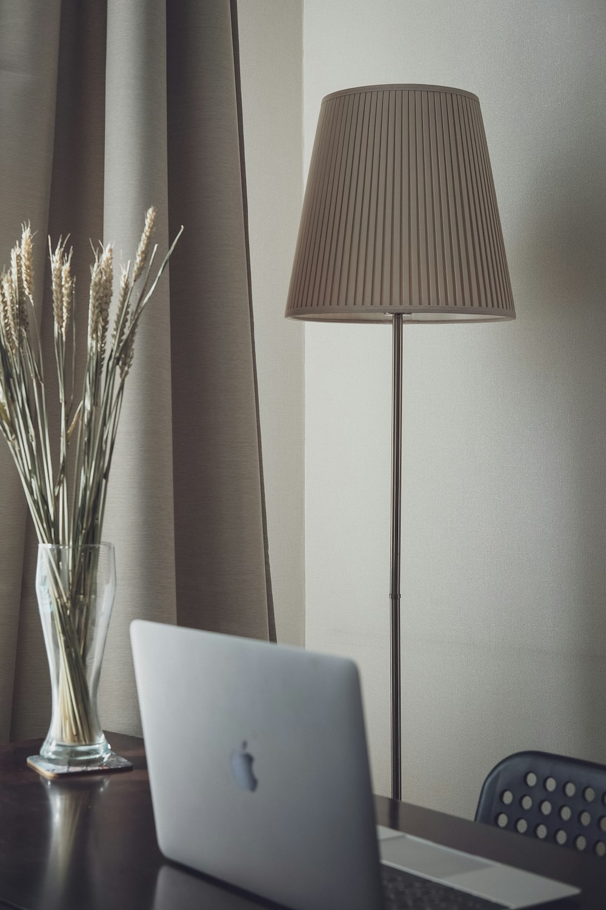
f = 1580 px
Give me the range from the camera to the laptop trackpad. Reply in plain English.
In camera coordinates, the laptop trackpad has a depth of 157 centimeters.
